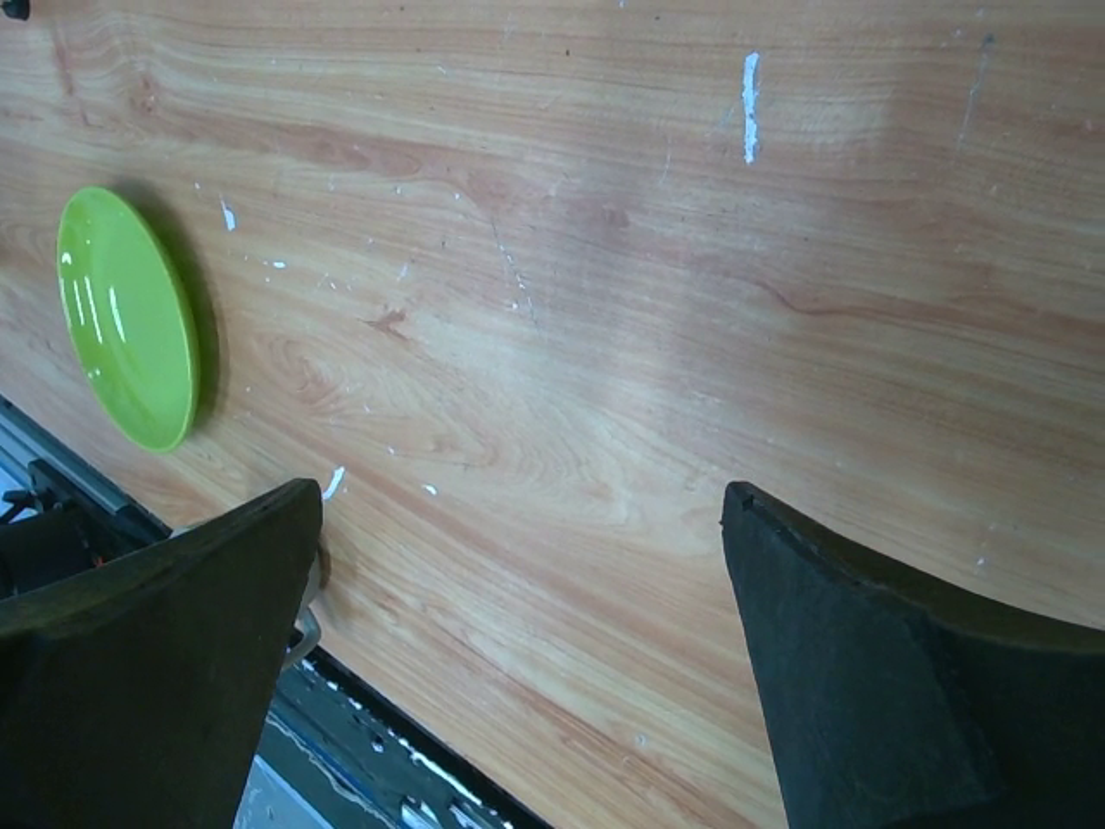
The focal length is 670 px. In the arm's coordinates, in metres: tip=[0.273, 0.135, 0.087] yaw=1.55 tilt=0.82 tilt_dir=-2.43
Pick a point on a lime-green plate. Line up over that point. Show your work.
Lime-green plate: pixel (125, 303)
Spot straight below the gripper: (668, 416)
Gap right in the picture ≈ -0.348 m
Gap up in the picture ≈ 0.010 m
Picture right, in the arm's axes = (cos(yaw), sin(yaw)) = (cos(1.55), sin(1.55)) = (0.021, 1.000)
Picture up, in the arm's axes = (-sin(yaw), cos(yaw)) = (-1.000, 0.021)
Move = gap right × picture right + gap up × picture up = -0.348 × (0.021, 1.000) + 0.010 × (-1.000, 0.021) = (-0.017, -0.348) m
New position = tip + move = (0.273, 0.135) + (-0.017, -0.348) = (0.256, -0.213) m
Length of the move = √((-0.017)² + (-0.348)²) = 0.348 m
Lined up to begin with (within 0.02 m)? 0.348 ≥ 0.02, so no
